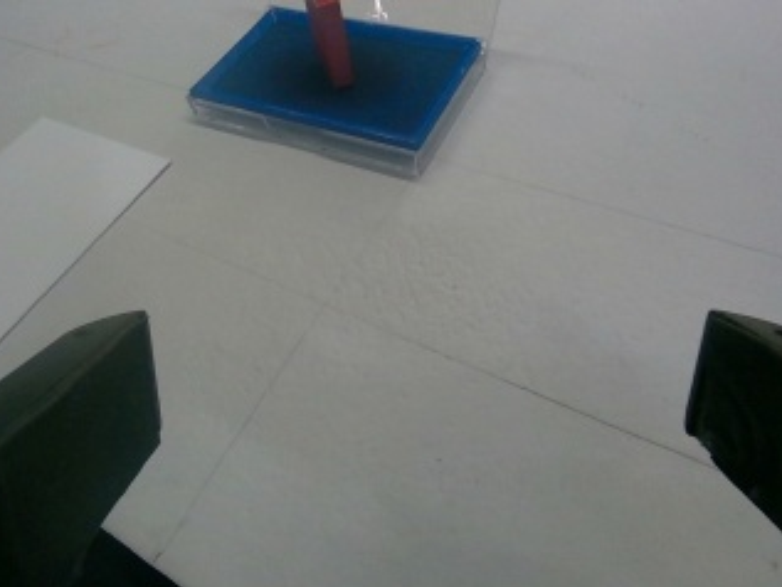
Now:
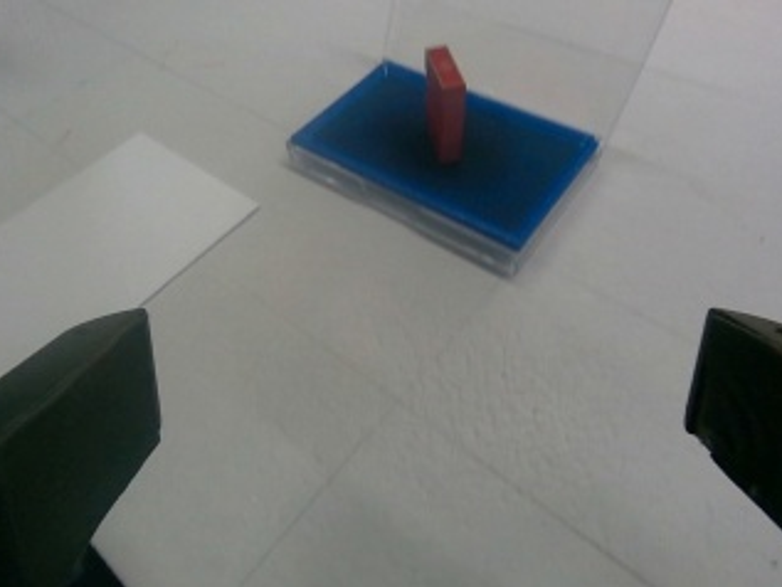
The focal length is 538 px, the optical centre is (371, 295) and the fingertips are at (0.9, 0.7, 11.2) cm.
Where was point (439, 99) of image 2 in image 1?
[324, 31]
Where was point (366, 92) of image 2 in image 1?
[258, 38]
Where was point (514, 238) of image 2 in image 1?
[413, 139]
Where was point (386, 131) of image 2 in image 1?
[281, 70]
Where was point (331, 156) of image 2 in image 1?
[232, 101]
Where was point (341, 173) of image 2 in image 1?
[244, 115]
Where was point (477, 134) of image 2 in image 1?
[368, 56]
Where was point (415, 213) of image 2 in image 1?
[319, 137]
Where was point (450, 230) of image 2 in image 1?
[354, 146]
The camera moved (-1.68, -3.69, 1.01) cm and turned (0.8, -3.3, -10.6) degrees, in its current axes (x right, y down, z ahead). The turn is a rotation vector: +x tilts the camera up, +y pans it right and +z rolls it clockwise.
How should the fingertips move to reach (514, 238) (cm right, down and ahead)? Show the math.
In image 1: (413, 139)
Lens distortion: small
With the camera's turn undone = (413, 139) rotated by (-0.8, 3.3, 10.6) degrees = (471, 159)
Disparity in y = 159 − 238 = -79 px
Pixels from centre = 159 − 295 = -136 px
Depth = (focal length × move down − pixels from centre × move ahead) / disparity = (538 × (-3.69) − (-136) × 1.01) / (-79) = (-1985.22 − (-137.36)) / (-79) = -1847.86 / (-79) = 23.4 cm
Right of the camera = (x − centre x) × depth / focal length = (514 − 371) × 23.4 / 538 = 6.2 cm
Down from the camera = (y − centre y) × depth / focal length = (238 − 295) × 23.4 / 538 = -2.5 cm
From the fingertips = (right, down, depth) − fingertips = (6.2, -2.5, 23.4) − (0.9, 0.7, 11.2) = (5.3, -3.2, 12.2) cm
Between the fingers? no
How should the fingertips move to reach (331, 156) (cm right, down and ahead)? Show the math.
In image 1: (232, 101)
Lens distortion: small
With the camera's turn undone = (232, 101) rotated by (-0.8, 3.3, 10.6) degrees = (302, 92)
Disparity in y = 92 − 156 = -64 px
Pixels from centre = 92 − 295 = -203 px
Depth = (focal length × move down − pixels from centre × move ahead) / disparity = (538 × (-3.69) − (-203) × 1.01) / (-64) = (-1985.22 − (-205.03)) / (-64) = -1780.19 / (-64) = 27.8 cm
Right of the camera = (x − centre x) × depth / focal length = (331 − 371) × 27.8 / 538 = -2.1 cm
Down from the camera = (y − centre y) × depth / focal length = (156 − 295) × 27.8 / 538 = -7.2 cm
From the fingertips = (right, down, depth) − fingertips = (-2.1, -7.2, 27.8) − (0.9, 0.7, 11.2) = (-3.0, -7.9, 16.6) cm
Between the fingers? no
